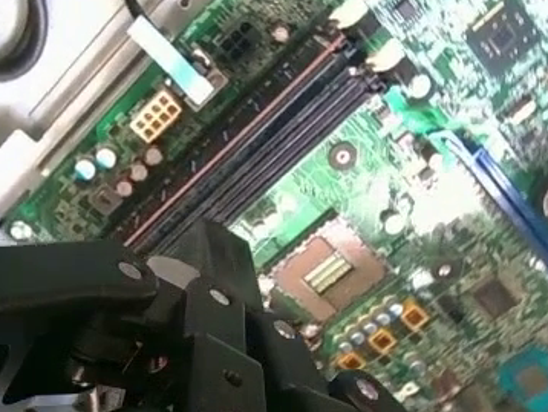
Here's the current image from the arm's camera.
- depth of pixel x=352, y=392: 113 mm
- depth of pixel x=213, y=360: 91 mm
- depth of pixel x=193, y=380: 83 mm
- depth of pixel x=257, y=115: 220 mm
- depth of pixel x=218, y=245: 145 mm
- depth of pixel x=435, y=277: 285 mm
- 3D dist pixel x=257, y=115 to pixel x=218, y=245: 86 mm
